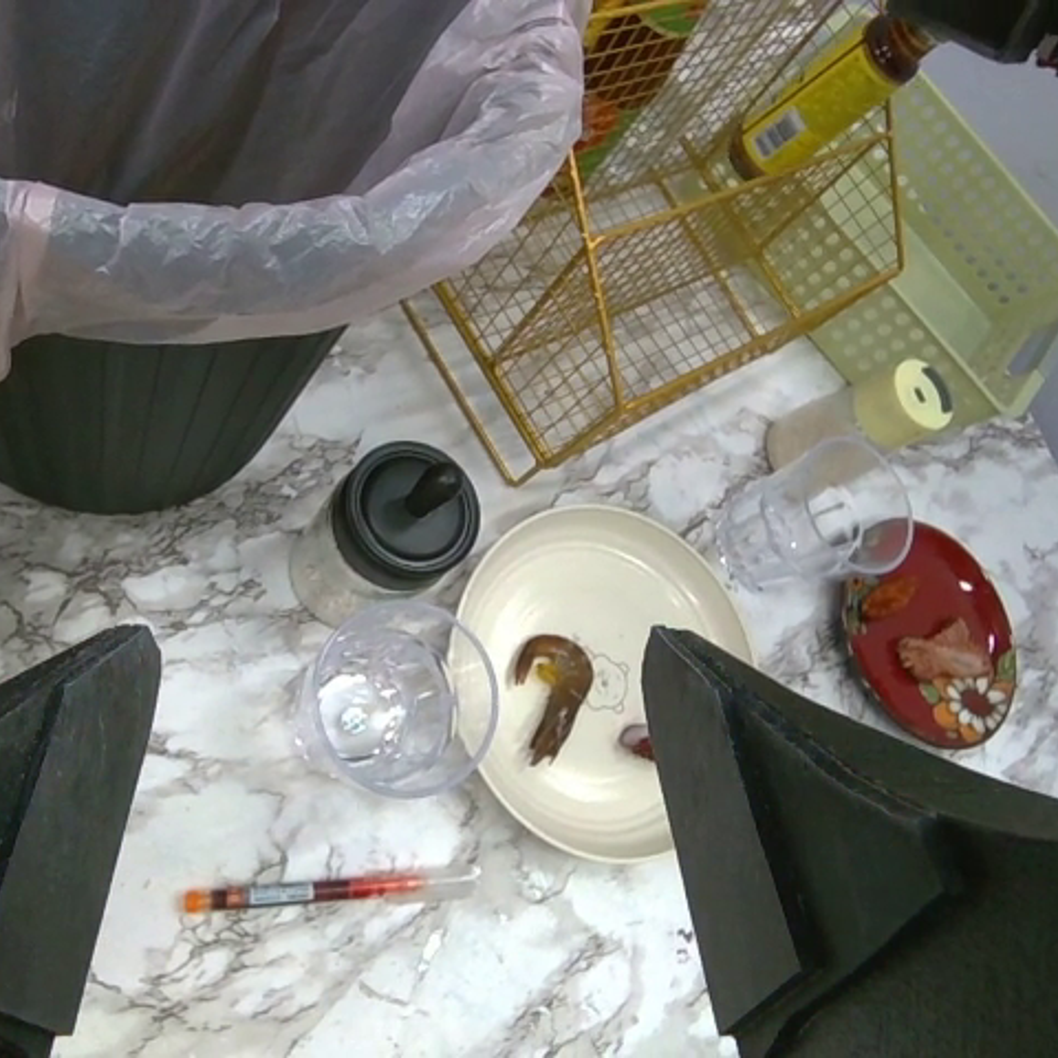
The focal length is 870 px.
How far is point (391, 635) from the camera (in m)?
0.424
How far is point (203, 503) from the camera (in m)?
0.452
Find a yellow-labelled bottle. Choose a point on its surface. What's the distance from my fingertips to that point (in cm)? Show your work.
Where the fingertips would meet: pixel (397, 649), depth ≈ 14.9 cm
Yellow-labelled bottle: pixel (867, 60), depth ≈ 43.6 cm
Ahead = object depth − fingertip depth = 43.6 − 14.9 = 28.7 cm
Right of the fingertips ≈ 22.6 cm
Down from the fingertips ≈ -26.3 cm
Distance = √(ahead² + right² + down²) = √(28.7² + 22.6² + (-26.3)²) = 45.0 cm
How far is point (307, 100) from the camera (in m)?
0.383
